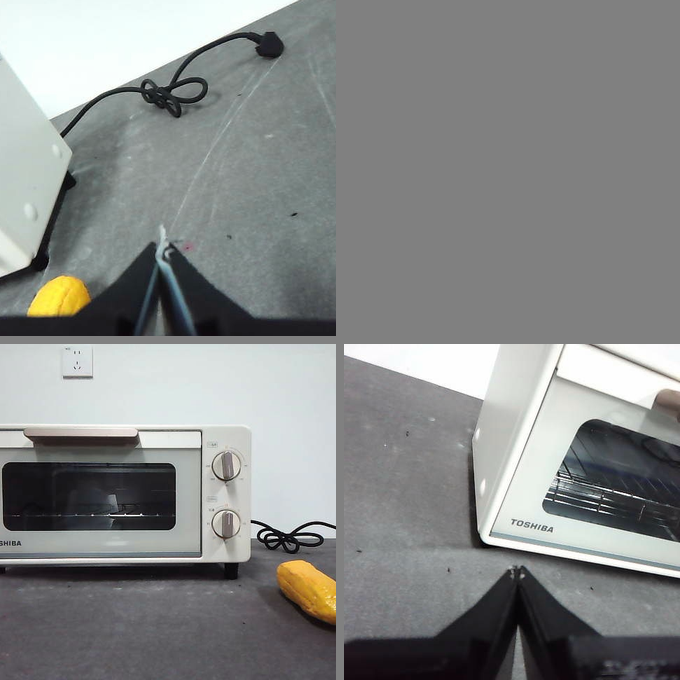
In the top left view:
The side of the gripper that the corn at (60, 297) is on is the left.
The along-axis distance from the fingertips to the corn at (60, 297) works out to 97 mm.
